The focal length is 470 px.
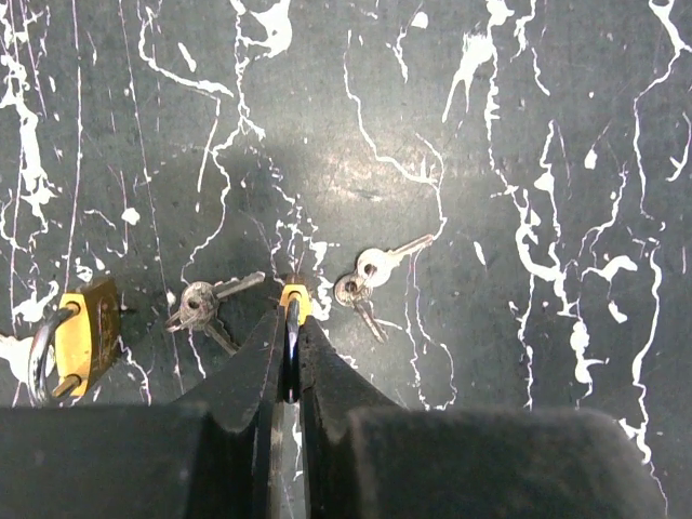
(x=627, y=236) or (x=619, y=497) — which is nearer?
(x=619, y=497)

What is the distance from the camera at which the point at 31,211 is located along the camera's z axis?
17.0 centimetres

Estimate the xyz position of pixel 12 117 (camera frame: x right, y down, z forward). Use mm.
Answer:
(-127, -54, 165)

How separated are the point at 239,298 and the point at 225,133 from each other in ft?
0.22

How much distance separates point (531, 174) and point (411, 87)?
2.42 inches

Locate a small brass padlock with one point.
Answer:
[292,295]

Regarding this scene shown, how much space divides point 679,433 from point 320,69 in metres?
0.23

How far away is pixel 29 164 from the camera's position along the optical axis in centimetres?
16.8

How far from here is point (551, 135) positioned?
20.0cm

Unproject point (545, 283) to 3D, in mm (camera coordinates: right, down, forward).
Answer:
(85, 11, 209)

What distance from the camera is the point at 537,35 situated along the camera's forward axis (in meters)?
0.19

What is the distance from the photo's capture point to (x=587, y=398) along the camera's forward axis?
0.22 meters

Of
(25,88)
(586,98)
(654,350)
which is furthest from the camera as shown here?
(654,350)

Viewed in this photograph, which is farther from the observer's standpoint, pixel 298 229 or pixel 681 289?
pixel 681 289

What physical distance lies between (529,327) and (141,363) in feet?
0.55

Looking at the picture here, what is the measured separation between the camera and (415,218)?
19.6 cm

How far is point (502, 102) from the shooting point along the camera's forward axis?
0.19m

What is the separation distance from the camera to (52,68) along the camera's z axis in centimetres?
16.5
